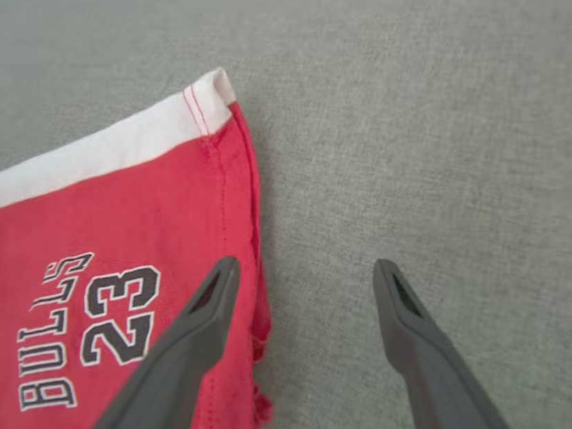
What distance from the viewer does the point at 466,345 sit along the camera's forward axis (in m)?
0.124

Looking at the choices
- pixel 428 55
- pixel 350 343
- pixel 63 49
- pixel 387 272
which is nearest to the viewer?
pixel 387 272

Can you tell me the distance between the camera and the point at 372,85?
0.177 meters

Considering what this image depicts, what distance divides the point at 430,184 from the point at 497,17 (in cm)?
10.4

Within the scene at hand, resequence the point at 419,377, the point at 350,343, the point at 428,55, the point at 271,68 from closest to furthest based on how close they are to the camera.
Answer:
the point at 419,377
the point at 350,343
the point at 428,55
the point at 271,68

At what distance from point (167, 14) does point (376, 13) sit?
15.4 cm

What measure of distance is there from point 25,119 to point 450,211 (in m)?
0.286

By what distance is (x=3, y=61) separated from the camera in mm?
301

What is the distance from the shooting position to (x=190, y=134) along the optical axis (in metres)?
0.166

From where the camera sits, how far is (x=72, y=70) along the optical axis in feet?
0.848

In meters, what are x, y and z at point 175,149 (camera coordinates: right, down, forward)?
(-0.053, -0.031, 0.170)

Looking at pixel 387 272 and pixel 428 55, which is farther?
pixel 428 55

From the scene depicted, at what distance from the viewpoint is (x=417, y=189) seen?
0.488 ft

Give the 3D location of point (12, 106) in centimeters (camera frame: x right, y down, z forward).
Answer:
(-20.4, -8.1, 26.4)

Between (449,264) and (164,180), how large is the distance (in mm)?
132

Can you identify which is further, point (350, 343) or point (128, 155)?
point (128, 155)

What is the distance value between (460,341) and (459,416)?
75mm

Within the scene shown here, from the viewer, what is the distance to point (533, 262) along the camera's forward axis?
126 millimetres

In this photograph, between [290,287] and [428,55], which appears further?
[428,55]

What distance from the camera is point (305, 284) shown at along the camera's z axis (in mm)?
149

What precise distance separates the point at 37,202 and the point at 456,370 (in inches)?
8.56

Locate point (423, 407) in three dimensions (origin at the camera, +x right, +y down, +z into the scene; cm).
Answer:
(2.8, 3.9, 6.7)

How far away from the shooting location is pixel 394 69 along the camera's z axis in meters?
0.177
